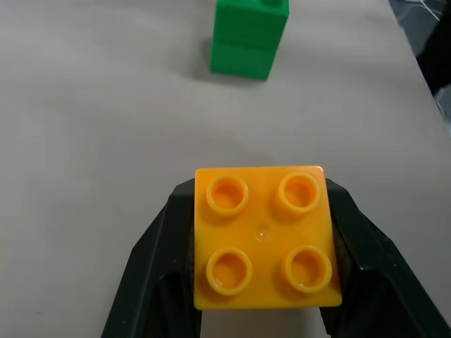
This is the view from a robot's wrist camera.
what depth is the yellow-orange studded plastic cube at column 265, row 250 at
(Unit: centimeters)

roughly 6.6 centimeters

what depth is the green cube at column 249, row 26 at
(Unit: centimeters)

roughly 11.9 centimeters

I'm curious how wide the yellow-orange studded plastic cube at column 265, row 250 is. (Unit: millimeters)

roughly 33 millimeters

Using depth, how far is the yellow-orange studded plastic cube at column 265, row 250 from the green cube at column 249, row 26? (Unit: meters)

roughly 0.097 meters

